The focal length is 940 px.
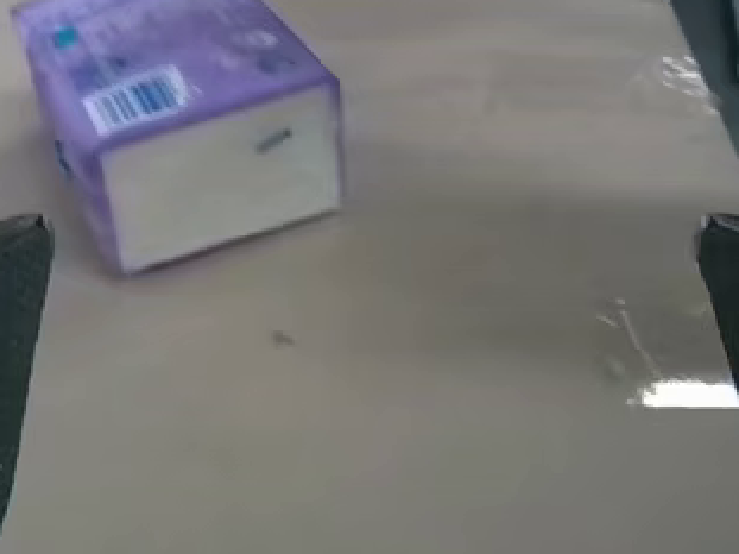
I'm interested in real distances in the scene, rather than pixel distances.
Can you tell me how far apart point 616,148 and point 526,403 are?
12.8 centimetres

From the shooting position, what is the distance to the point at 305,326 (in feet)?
1.000

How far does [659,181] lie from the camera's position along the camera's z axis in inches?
13.77

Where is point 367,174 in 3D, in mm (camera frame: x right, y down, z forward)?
(-1, -39, 357)

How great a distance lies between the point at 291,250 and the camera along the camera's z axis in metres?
0.329

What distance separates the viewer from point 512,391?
0.284 m

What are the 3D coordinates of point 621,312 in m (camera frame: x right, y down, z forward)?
(0.079, 0.011, 0.305)

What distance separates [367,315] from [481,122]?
0.362ft

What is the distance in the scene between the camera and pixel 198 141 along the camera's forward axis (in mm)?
294

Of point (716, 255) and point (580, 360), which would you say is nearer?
point (716, 255)

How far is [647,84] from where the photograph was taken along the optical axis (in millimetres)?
391

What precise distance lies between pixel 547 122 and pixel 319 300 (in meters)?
0.127

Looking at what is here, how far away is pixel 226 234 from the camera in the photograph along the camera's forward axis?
32.7 cm

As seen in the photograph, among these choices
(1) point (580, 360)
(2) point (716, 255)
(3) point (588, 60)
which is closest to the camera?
(2) point (716, 255)

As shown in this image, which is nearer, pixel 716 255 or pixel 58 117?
pixel 716 255

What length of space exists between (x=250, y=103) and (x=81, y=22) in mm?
84

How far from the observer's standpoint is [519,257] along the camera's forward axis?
0.324 metres

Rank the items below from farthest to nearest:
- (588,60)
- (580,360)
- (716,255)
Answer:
(588,60) → (580,360) → (716,255)

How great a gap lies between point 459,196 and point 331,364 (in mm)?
90

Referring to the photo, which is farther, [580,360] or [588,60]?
[588,60]

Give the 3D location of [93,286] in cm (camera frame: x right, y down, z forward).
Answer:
(-9.5, 0.3, 31.8)

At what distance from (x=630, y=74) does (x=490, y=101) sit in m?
0.062

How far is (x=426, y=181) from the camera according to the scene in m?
0.352
